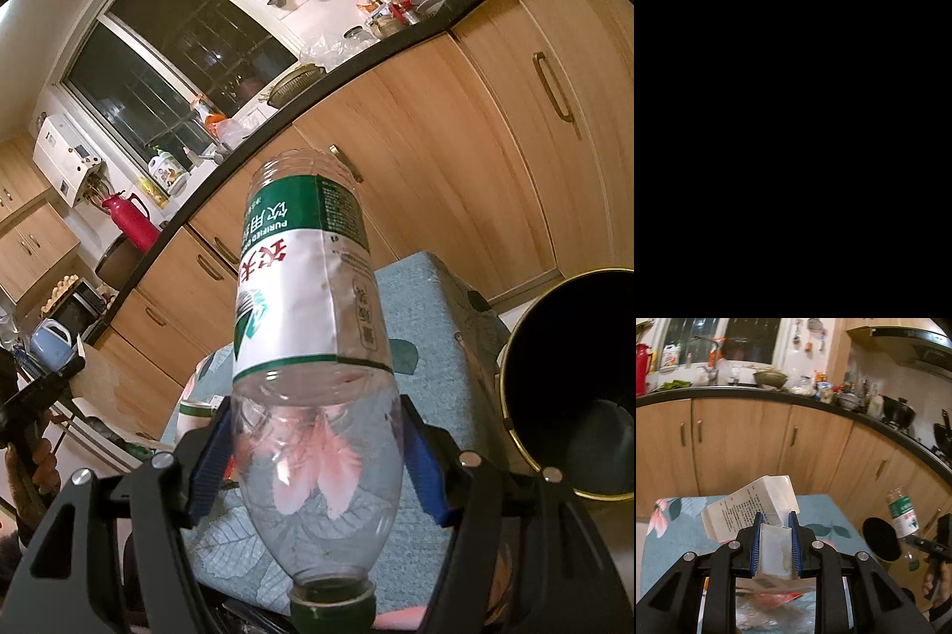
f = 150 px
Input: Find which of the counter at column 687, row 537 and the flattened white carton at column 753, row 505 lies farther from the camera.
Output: counter
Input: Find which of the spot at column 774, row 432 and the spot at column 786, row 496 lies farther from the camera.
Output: spot at column 774, row 432
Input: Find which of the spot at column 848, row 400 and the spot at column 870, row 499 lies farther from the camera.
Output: spot at column 848, row 400
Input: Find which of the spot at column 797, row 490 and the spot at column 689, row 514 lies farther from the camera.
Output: spot at column 797, row 490
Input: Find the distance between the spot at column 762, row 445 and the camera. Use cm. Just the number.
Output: 67
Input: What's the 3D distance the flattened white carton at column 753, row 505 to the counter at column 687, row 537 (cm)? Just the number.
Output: 31
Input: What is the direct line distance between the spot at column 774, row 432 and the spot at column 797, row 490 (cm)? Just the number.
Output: 41
